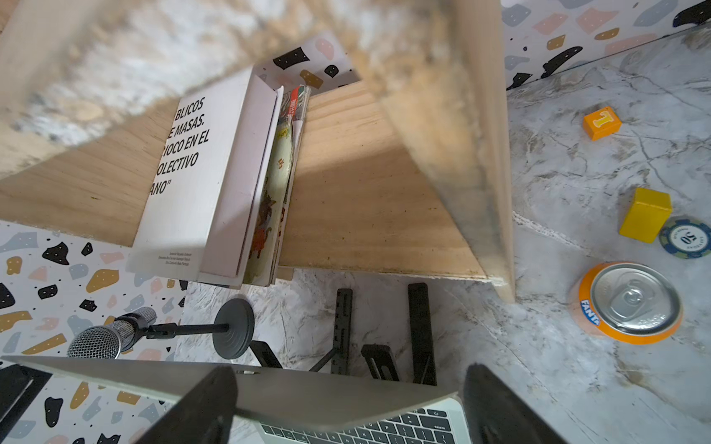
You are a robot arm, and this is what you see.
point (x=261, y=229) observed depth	315 millimetres
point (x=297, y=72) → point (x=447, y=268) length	388 millimetres
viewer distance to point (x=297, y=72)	454 millimetres
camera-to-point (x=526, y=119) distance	431 millimetres
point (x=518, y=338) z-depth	360 millimetres
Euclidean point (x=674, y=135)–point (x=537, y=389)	328 millimetres
